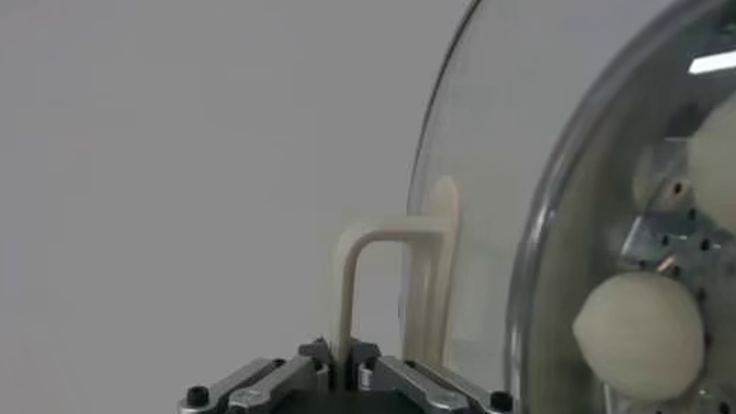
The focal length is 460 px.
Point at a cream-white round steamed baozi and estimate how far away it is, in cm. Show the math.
Position in the image: (638, 333)
Endpoints: (638, 272), (638, 399)
Span in the image = 399 - 272 = 127 px
True span ≈ 7.5 cm
Distance = focal length * true span / span in the image = 460 * 7.5 / 127 = 27.2 cm
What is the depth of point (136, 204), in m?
0.521
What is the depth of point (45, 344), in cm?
54.1
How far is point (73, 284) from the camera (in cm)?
53.2
